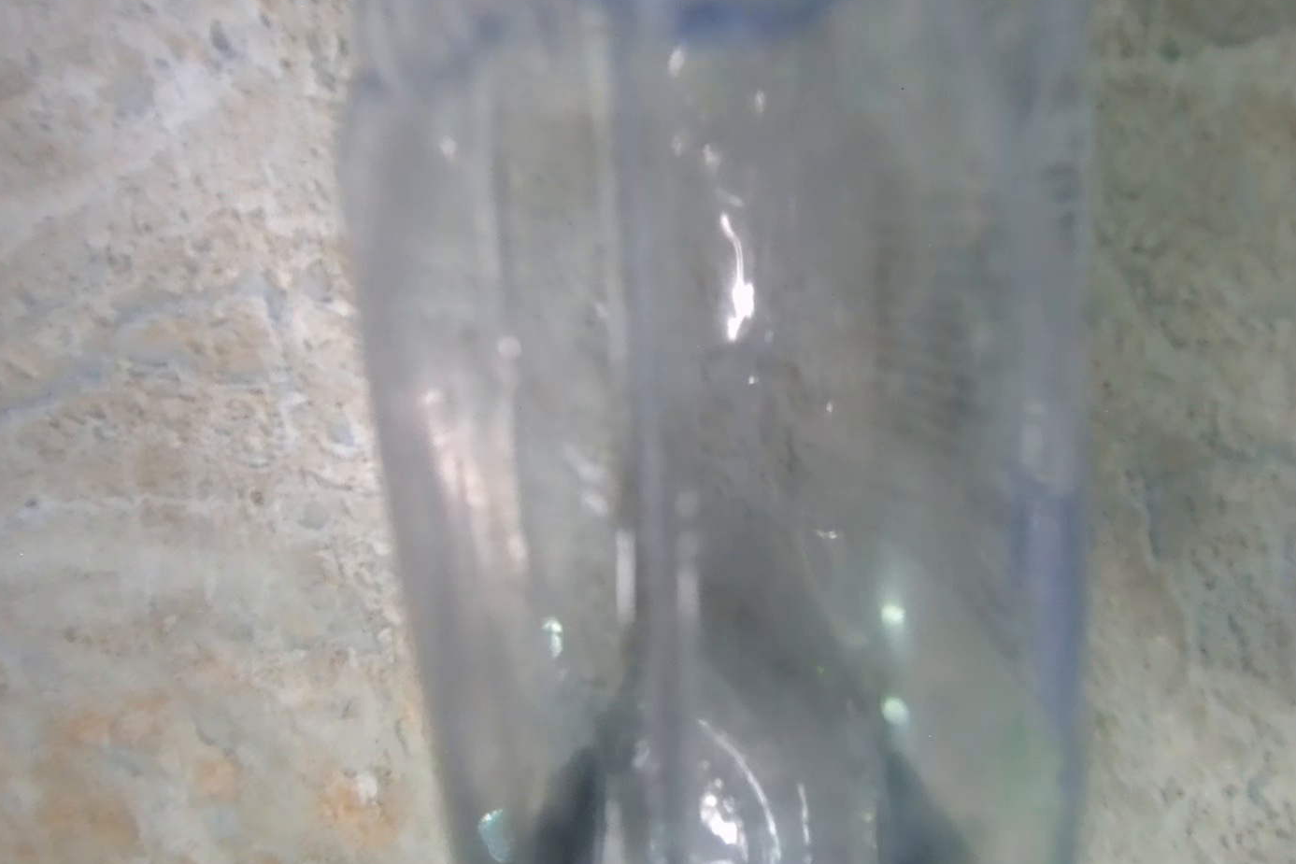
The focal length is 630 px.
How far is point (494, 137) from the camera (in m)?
0.078
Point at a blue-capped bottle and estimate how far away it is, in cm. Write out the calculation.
Pixel: (714, 141)
Opposite edges: (375, 404), (1082, 404)
Size in pixels = 1082 − 375 = 707 px
Actual size ≈ 9.6 cm
Depth = focal length × actual size ÷ size in pixels = 630 × 9.6 ÷ 707 = 8.6 cm
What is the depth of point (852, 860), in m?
0.101
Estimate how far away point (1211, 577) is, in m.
0.091
